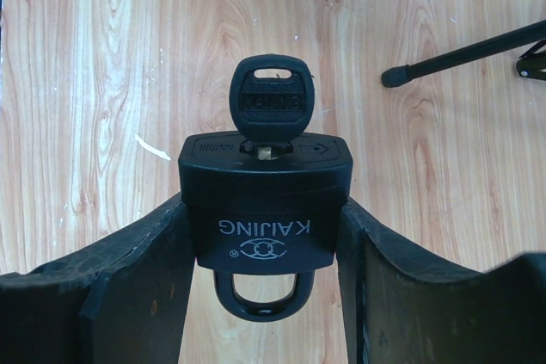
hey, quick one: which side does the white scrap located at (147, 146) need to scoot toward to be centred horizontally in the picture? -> right
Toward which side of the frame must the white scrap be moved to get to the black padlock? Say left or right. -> right
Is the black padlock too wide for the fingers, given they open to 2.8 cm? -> yes
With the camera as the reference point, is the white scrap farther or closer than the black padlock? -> farther
